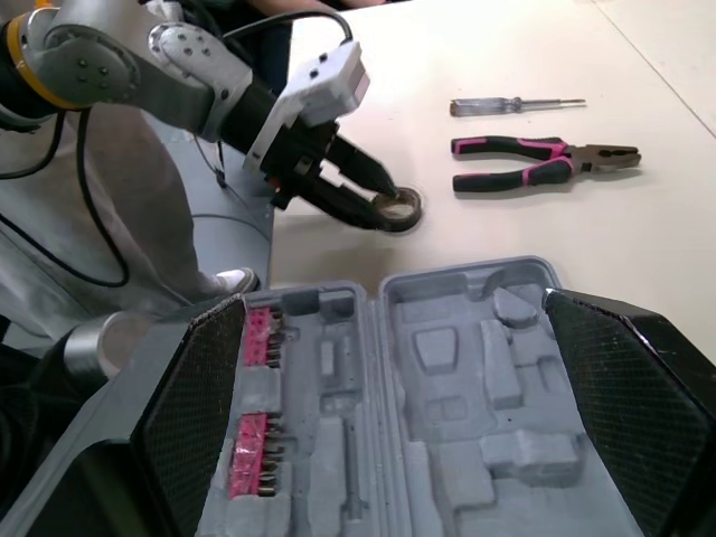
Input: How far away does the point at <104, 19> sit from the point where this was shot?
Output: Maybe 10.0 inches.
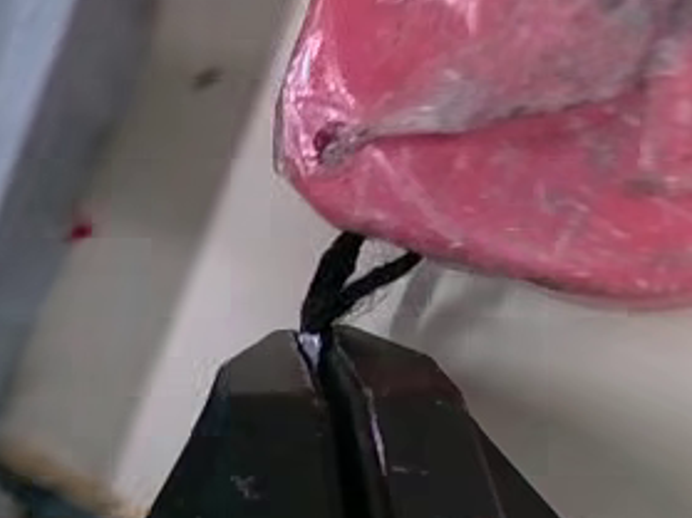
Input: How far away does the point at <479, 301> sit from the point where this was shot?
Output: Maybe 4.3 inches.
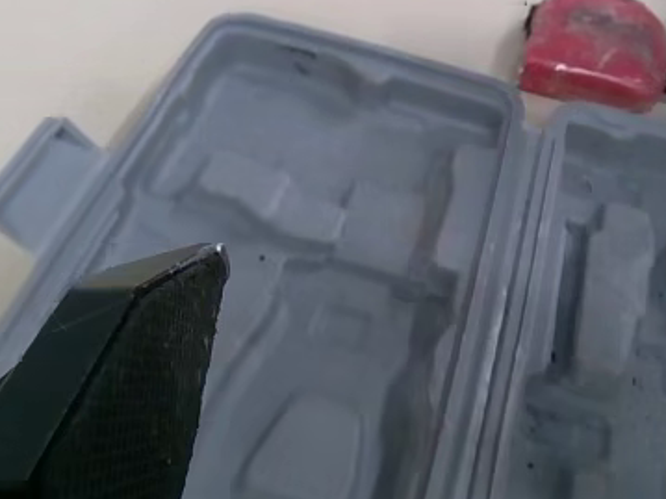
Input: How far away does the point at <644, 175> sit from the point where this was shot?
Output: Maybe 9.5 inches.
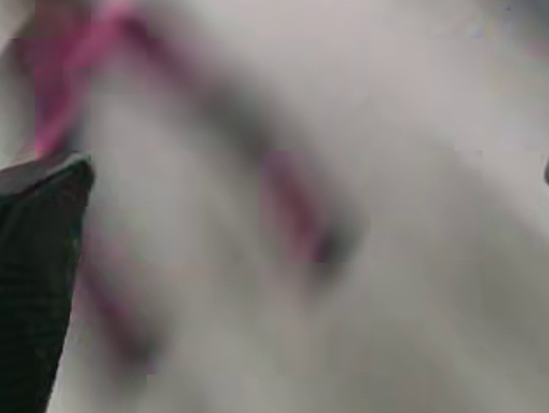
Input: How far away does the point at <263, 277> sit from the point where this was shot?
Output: Maybe 6.5 inches.
